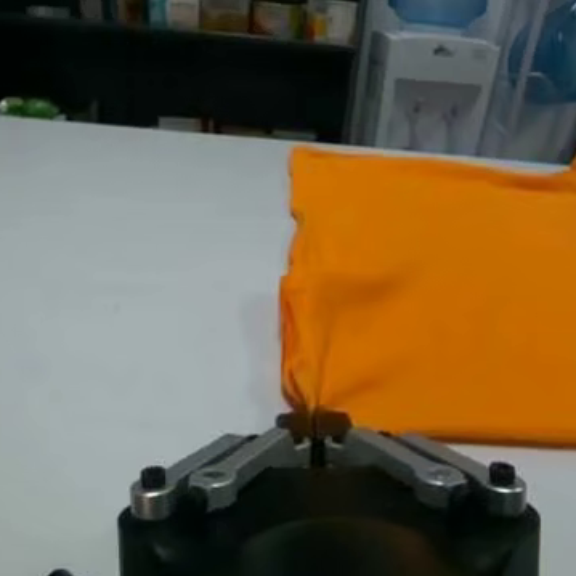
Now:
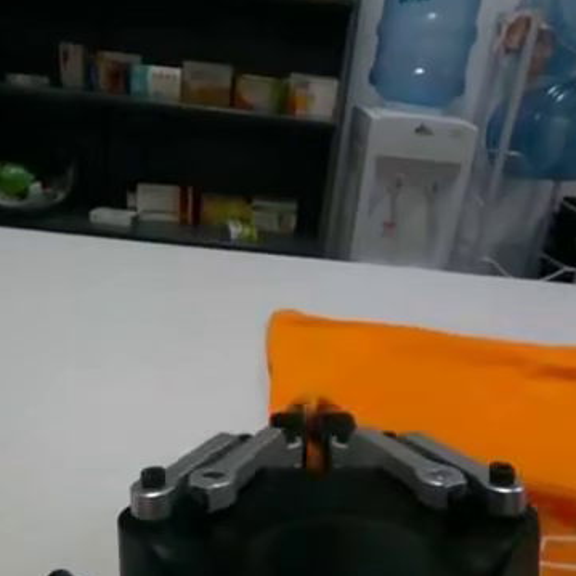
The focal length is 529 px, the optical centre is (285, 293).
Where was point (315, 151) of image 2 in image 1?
[334, 78]
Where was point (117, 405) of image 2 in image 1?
[155, 233]
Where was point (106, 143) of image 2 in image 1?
[127, 76]
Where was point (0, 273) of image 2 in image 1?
[42, 150]
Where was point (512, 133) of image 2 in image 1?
[535, 54]
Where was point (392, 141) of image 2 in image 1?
[411, 63]
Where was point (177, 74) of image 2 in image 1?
[195, 3]
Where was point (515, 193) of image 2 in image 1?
[538, 120]
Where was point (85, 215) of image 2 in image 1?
hidden
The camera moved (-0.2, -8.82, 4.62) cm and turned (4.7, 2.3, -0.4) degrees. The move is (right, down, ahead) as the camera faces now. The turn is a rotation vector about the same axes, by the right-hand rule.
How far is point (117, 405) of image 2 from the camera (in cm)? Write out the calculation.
In image 1: (155, 233)
Lens distortion: small
With the camera's turn undone = (155, 233) rotated by (-4.7, -2.3, 0.4) degrees = (133, 275)
Shift in y = 275 - 405 = -130 px
Pixels from centre = 275 - 293 = -18 px
Depth = (focal length * move down - pixels from centre * move ahead) / shift = (529 * (-8.82) - (-18) * 4.62) / (-130) = (-4665.78 - (-83.16)) / (-130) = -4582.62 / (-130) = 35.3 cm
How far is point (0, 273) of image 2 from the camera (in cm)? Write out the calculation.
In image 1: (42, 150)
Lens distortion: small
With the camera's turn undone = (42, 150) rotated by (-4.7, -2.3, 0.4) degrees = (22, 192)
Shift in y = 192 - 273 = -81 px
Pixels from centre = 192 - 293 = -101 px
Depth = (focal length * move down - pixels from centre * move ahead) / shift = (529 * (-8.82) - (-101) * 4.62) / (-81) = (-4665.78 - (-466.62)) / (-81) = -4199.16 / (-81) = 51.8 cm
